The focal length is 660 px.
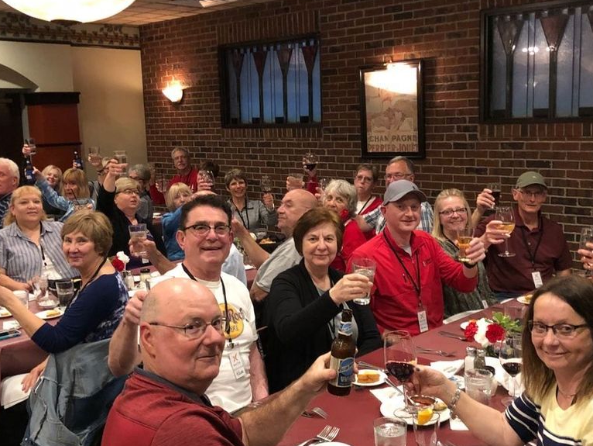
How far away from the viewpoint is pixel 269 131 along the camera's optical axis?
8.25 metres

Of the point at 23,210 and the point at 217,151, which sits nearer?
the point at 23,210

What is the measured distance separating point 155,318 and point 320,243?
139 centimetres

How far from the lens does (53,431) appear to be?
282 cm

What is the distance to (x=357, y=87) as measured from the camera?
724cm

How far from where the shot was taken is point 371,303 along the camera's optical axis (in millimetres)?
3429

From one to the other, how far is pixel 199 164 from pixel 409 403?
294 inches

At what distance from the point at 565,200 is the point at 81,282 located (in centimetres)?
438

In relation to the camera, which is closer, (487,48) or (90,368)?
(90,368)

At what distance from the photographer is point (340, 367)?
6.63 feet

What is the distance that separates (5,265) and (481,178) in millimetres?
4288

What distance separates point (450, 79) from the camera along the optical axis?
255 inches

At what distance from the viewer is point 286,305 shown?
283 centimetres

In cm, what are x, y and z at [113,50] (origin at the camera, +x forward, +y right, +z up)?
(960, -264, 249)

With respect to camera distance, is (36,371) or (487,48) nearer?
(36,371)

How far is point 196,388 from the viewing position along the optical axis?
5.46 ft

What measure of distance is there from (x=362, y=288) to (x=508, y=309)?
2.59 feet

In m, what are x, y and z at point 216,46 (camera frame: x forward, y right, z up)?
(8.66, -1.05, 2.31)

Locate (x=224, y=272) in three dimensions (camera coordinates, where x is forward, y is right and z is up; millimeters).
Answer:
(3128, -338, -235)

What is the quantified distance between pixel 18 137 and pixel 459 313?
7.07 metres

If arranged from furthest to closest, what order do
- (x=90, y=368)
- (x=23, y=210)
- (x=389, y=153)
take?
(x=389, y=153) > (x=23, y=210) > (x=90, y=368)

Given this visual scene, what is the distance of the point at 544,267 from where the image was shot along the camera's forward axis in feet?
14.4

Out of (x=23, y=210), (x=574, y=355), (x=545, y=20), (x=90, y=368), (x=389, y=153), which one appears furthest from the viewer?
(x=389, y=153)
